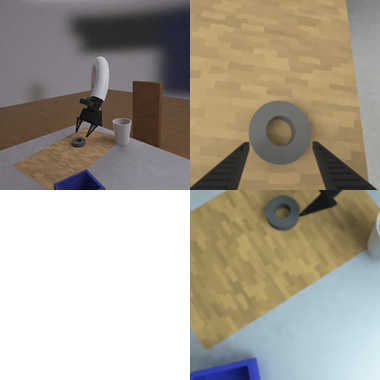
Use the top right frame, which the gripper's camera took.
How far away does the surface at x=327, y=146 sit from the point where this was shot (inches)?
I'd say 7.6 inches.
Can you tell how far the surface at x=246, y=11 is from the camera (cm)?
Looks like 24.3 centimetres.
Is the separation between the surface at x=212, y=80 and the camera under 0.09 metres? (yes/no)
No
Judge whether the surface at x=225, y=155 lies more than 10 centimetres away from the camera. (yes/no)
Yes
